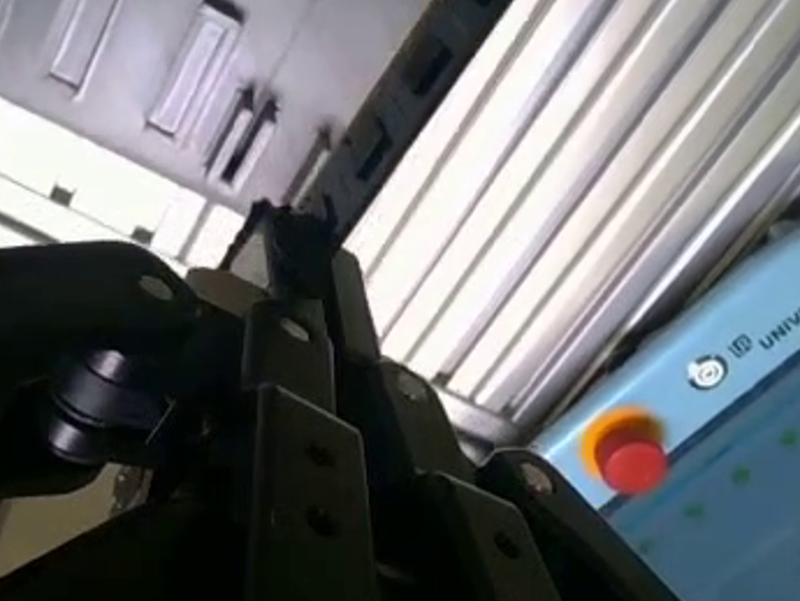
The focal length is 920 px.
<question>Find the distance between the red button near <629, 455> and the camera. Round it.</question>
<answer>39 centimetres</answer>
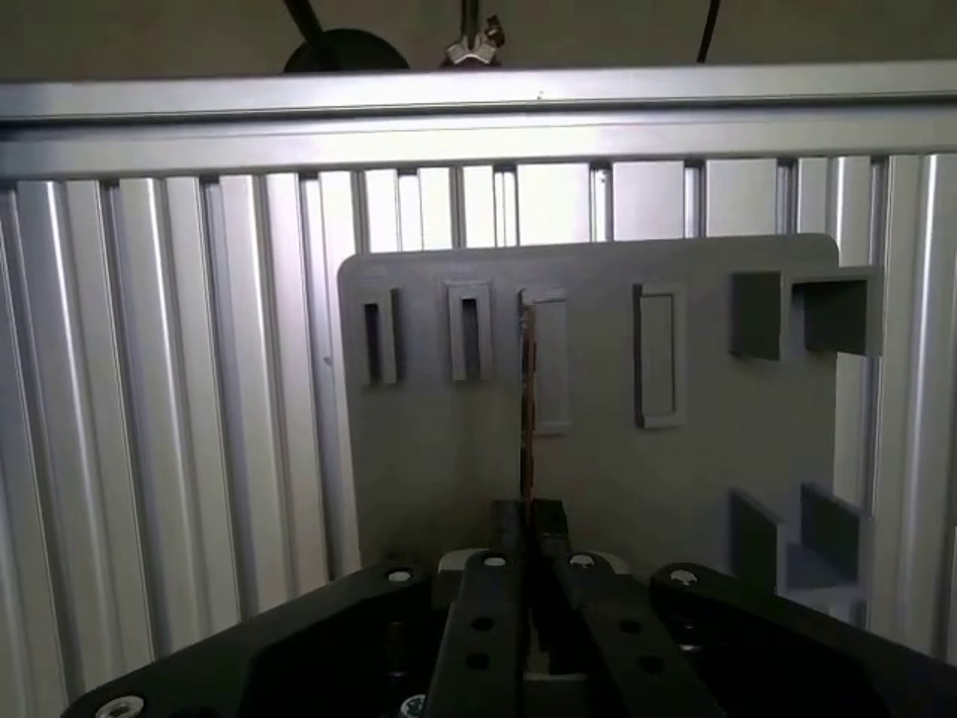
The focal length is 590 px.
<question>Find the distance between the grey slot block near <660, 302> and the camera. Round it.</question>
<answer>23 centimetres</answer>
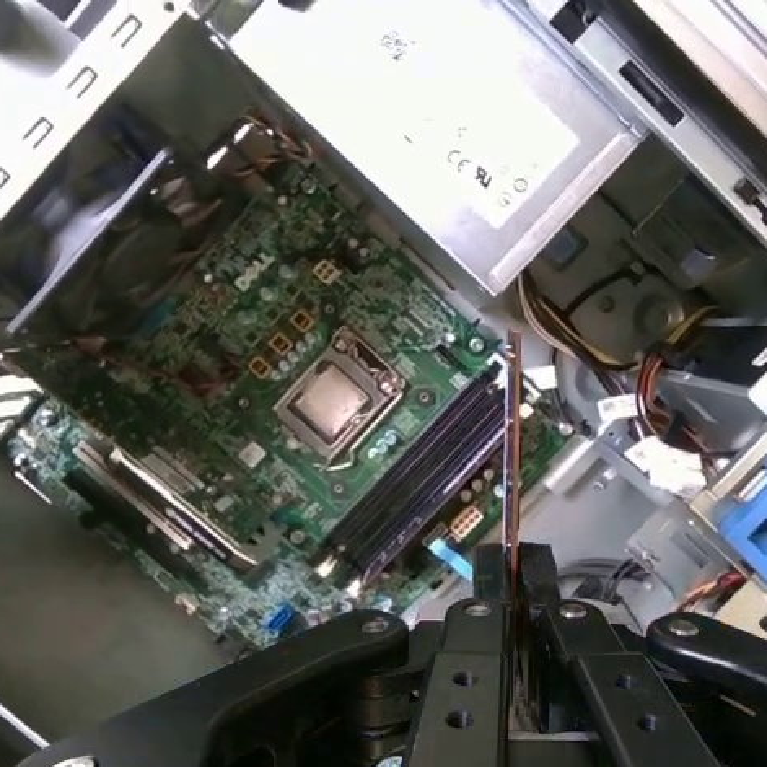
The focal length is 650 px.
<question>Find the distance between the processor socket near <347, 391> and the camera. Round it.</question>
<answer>37 centimetres</answer>
